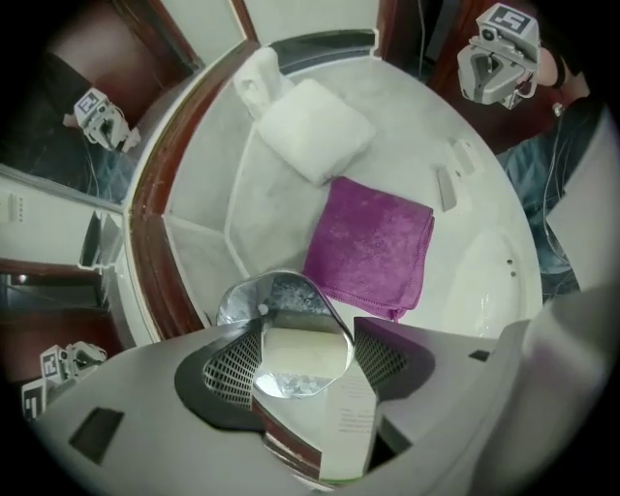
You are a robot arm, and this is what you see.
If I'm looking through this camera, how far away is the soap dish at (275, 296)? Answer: Close to 4.0 inches.
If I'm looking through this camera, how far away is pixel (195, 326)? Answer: Close to 3.1 inches.
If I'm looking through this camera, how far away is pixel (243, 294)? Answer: Close to 4.0 inches.
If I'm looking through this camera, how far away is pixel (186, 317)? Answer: Close to 3.1 inches.
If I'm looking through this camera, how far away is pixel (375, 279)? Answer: Close to 6.5 inches.
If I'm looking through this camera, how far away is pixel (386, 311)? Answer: Close to 6.3 inches.
